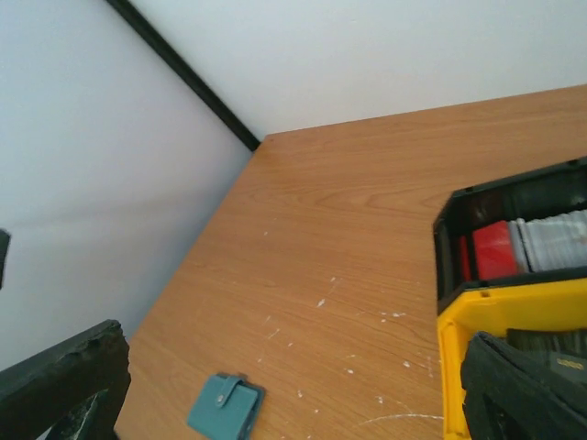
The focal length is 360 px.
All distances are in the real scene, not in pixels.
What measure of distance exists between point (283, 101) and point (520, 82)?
45.7cm

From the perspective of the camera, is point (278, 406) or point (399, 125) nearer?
point (278, 406)

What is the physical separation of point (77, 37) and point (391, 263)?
0.737 metres

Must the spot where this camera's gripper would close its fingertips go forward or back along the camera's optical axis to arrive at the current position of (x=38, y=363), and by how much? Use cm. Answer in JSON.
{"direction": "back", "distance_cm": 2.9}

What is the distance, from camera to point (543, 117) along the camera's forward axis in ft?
1.526

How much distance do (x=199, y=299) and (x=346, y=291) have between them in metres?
0.321

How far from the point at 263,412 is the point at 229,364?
4.19 inches

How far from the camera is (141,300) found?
2.716 feet

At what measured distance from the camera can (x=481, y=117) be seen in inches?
20.84

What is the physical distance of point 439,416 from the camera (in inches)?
13.30

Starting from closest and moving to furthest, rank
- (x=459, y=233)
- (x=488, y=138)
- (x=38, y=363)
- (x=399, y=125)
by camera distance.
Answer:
(x=38, y=363), (x=459, y=233), (x=488, y=138), (x=399, y=125)

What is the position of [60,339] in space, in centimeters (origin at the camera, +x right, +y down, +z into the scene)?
(-47.4, 24.7, 72.2)

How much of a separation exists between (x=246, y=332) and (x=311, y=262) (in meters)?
0.148

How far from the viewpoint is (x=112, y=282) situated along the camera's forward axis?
783mm

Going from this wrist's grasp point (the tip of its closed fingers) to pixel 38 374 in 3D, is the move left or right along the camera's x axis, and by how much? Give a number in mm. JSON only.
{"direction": "left", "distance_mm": 47}

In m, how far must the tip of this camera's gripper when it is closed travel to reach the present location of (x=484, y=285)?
0.263

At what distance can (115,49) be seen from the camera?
0.754 metres

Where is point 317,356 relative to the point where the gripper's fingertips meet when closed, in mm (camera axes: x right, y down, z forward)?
(30, 143, 361)

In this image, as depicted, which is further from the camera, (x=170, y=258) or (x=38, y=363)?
(x=170, y=258)

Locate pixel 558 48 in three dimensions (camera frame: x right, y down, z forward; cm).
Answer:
(33.0, -21.2, 44.2)

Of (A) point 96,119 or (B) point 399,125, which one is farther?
(A) point 96,119

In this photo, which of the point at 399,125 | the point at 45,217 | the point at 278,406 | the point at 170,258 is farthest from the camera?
the point at 170,258

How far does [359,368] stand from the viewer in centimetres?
41.3

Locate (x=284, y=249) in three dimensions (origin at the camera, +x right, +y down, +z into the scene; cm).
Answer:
(-1.4, 5.4, 62.0)

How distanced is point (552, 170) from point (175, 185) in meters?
0.750

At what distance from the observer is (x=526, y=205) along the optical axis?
0.368 m

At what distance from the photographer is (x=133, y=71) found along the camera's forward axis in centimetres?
78.2
